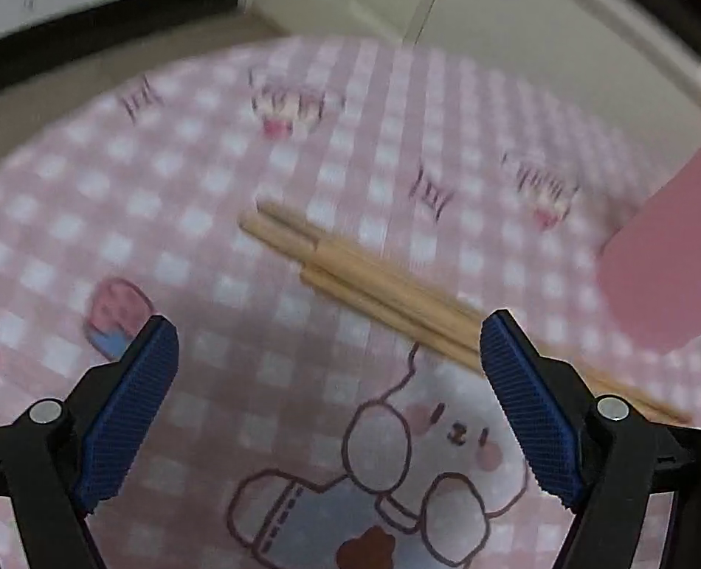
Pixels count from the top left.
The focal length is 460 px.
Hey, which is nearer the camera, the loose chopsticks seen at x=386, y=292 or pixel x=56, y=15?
The loose chopsticks seen at x=386, y=292
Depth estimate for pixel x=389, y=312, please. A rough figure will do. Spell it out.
Eighteen centimetres
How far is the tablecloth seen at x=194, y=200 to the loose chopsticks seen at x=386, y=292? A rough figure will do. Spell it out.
Nine centimetres
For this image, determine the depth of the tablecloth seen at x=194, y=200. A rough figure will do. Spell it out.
Eighteen centimetres
